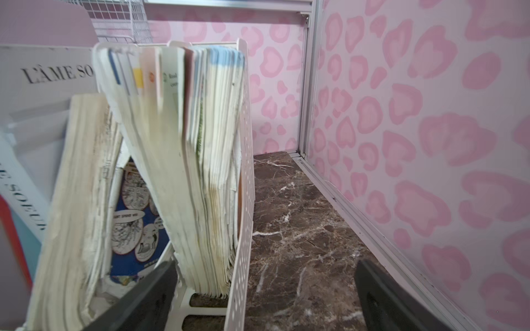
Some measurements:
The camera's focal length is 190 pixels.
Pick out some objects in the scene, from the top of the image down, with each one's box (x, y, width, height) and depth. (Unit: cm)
1. book: [26, 94, 96, 237], 14.8 cm
2. blue comic book: [110, 158, 59, 127], 20.1 cm

